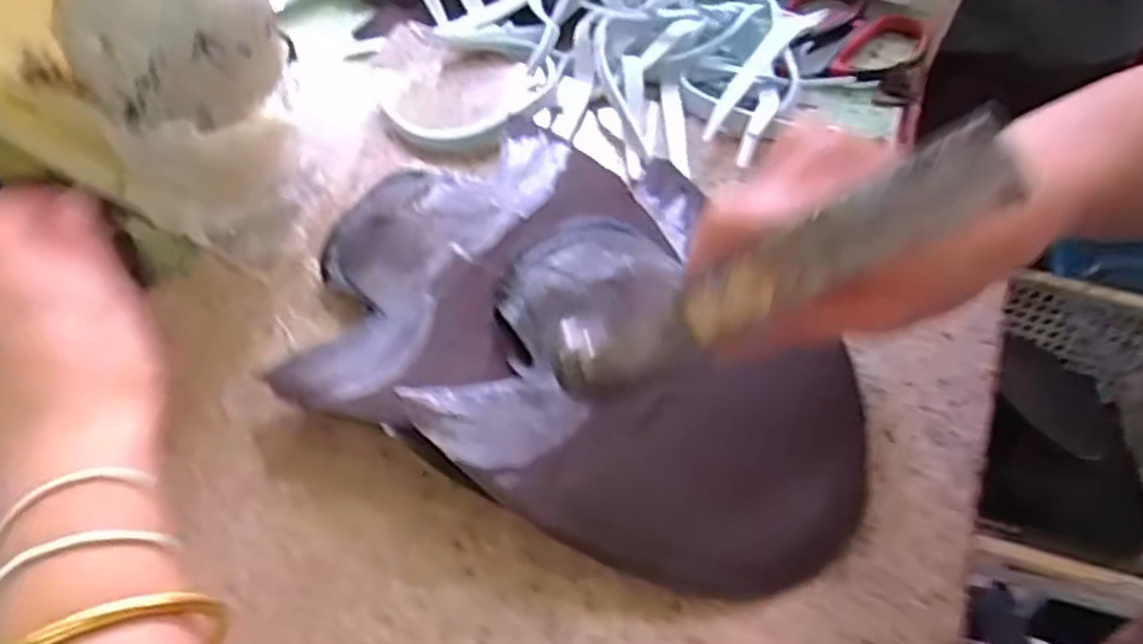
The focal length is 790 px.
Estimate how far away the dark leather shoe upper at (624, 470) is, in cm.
36.1
